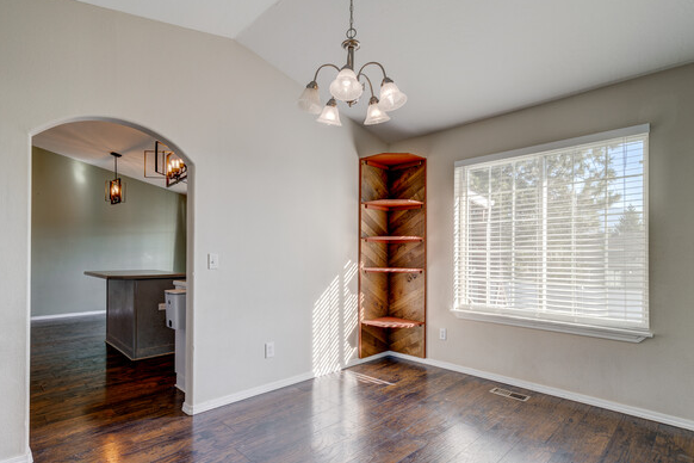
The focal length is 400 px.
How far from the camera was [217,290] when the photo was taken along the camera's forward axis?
9.70 feet

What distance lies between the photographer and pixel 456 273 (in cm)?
383

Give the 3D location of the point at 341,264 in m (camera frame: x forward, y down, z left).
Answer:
(3.97, 0.34, 0.06)

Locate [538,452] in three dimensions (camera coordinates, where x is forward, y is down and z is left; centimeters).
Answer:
(228, 131, -113)

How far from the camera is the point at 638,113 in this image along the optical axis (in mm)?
2882

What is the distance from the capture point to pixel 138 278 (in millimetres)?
4171

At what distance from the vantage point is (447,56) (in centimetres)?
294

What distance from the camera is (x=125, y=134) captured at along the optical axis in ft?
16.6

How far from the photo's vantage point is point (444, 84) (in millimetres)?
3236

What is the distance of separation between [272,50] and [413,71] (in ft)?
3.72

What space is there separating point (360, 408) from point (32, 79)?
2.96 m

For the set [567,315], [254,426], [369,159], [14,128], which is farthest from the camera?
[369,159]

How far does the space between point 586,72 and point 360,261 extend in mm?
2448

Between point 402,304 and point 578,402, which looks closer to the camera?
point 578,402

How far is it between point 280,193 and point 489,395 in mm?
2415

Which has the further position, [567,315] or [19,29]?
[567,315]

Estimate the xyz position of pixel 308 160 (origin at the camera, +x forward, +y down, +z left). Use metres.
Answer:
(3.70, -0.65, 0.36)

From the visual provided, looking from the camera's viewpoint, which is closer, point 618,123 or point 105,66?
point 105,66

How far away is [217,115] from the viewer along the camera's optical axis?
9.99ft

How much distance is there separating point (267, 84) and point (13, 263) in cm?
221

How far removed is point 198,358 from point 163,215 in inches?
266

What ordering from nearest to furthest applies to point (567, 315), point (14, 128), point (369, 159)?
point (14, 128), point (567, 315), point (369, 159)

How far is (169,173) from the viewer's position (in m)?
5.01
